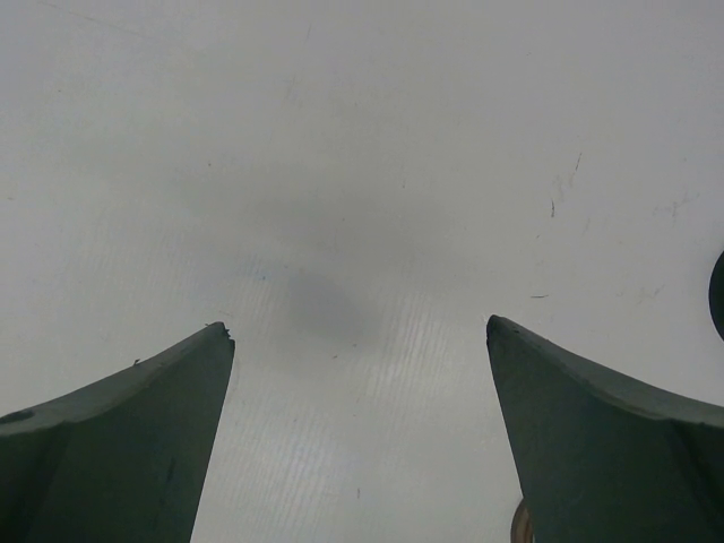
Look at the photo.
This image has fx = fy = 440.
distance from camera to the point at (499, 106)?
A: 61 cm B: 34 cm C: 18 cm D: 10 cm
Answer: B
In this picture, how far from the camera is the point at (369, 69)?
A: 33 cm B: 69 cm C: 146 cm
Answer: A
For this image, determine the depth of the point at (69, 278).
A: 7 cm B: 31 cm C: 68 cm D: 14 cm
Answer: B
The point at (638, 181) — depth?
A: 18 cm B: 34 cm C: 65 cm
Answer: B
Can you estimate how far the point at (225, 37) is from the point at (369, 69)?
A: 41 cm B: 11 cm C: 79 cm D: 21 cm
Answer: B
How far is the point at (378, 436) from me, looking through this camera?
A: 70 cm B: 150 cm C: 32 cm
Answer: C
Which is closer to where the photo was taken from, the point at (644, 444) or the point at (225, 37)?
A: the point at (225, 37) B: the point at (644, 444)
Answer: B
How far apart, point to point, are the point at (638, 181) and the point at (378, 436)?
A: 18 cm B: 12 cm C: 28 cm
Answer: C
